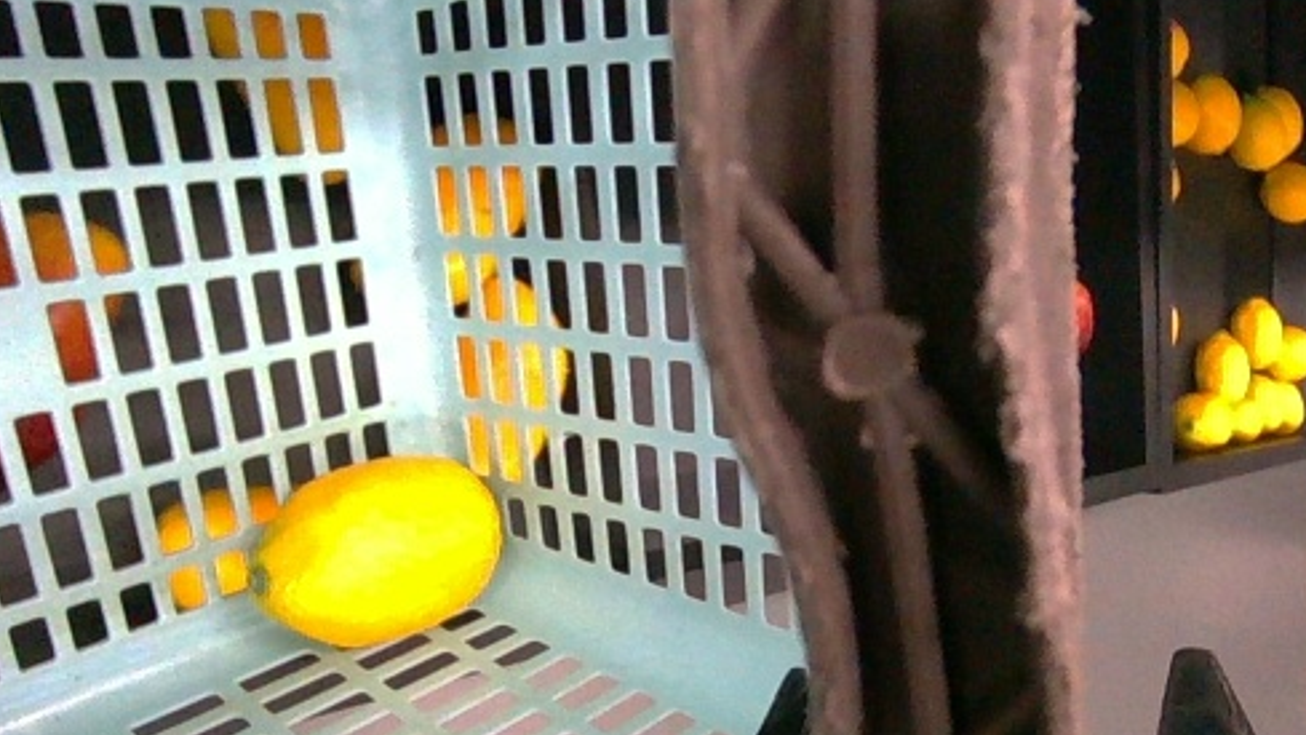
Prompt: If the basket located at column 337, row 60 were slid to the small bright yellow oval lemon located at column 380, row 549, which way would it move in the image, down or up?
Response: down

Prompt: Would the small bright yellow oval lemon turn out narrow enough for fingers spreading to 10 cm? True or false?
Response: true

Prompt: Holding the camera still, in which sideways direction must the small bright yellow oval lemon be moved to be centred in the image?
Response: right

